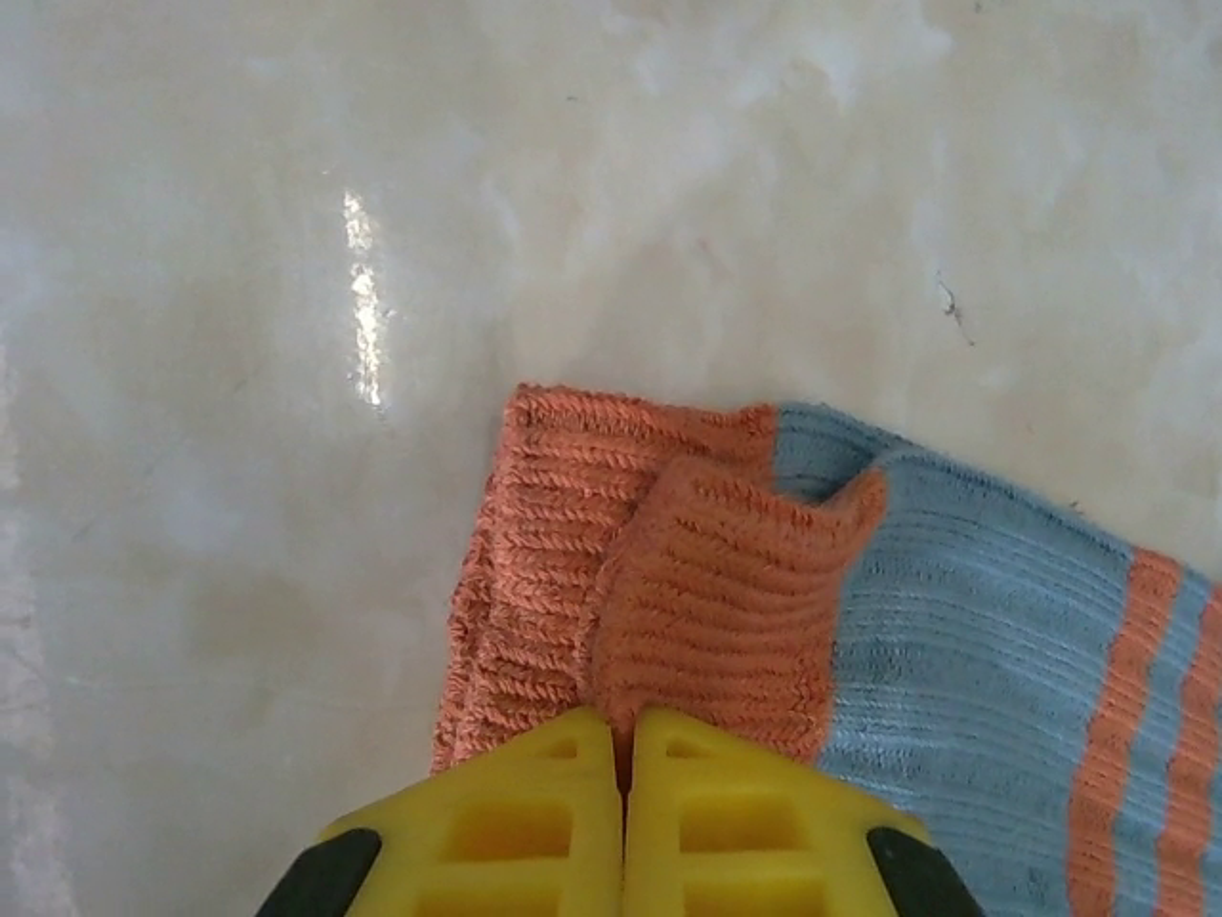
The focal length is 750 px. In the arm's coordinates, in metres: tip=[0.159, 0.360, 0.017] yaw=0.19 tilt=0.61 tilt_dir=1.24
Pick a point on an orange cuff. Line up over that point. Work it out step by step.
Orange cuff: at (640, 575)
Going straight down, the gripper lands at: (592, 731)
Gap right in the image: about 0.001 m
Gap up in the image: about 0.021 m
Image right, in the arm's axes = (cos(yaw), sin(yaw)) = (cos(0.19), sin(0.19)) = (0.982, 0.189)
Image up, in the arm's axes = (-sin(yaw), cos(yaw)) = (-0.189, 0.982)
Move = gap right * image right + gap up * image up = 0.001 * (0.982, 0.189) + 0.021 * (-0.189, 0.982) = (-0.003, 0.021) m
New position = tip + move = (0.159, 0.360) + (-0.003, 0.021) = (0.156, 0.381) m
Distance to move = sqrt((-0.003)^2 + 0.021^2) = 0.021 m
Lined up before the move (within 0.02 m)? 0.021 >= 0.02, so no
